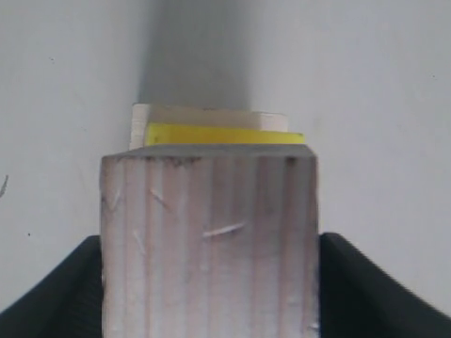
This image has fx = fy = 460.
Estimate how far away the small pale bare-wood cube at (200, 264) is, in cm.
10.3
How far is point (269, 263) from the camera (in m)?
0.102
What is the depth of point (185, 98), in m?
0.311
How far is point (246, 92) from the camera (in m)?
0.315
